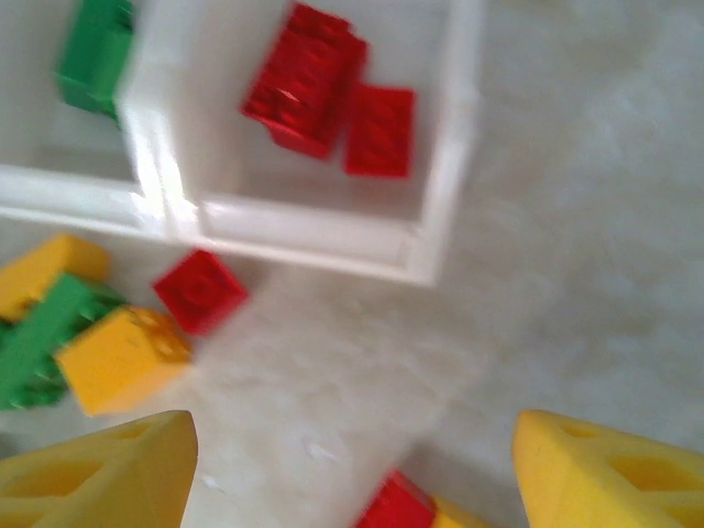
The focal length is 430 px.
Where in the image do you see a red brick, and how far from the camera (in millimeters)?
(396, 509), 167 millimeters

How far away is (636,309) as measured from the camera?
0.208 metres

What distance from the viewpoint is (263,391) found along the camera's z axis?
0.693ft

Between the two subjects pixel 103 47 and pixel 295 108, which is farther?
pixel 103 47

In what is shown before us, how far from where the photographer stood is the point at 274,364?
0.702 feet

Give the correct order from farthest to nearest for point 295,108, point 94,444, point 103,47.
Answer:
point 103,47 → point 295,108 → point 94,444

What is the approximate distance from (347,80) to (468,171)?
3.08 inches

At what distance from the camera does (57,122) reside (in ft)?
0.823

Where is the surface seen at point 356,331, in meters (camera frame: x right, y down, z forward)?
(0.002, 0.031, 0.215)

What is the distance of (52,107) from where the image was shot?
0.251 metres

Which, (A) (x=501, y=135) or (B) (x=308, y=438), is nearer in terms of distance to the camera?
(B) (x=308, y=438)

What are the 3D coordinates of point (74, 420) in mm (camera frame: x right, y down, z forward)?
(-139, 76, 214)

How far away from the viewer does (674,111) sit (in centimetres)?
23.0

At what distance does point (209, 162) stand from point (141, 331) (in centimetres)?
8.2

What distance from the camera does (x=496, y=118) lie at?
23.6cm

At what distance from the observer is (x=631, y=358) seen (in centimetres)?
20.3

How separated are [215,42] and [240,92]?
0.035 meters

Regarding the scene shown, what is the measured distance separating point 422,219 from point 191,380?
0.454ft
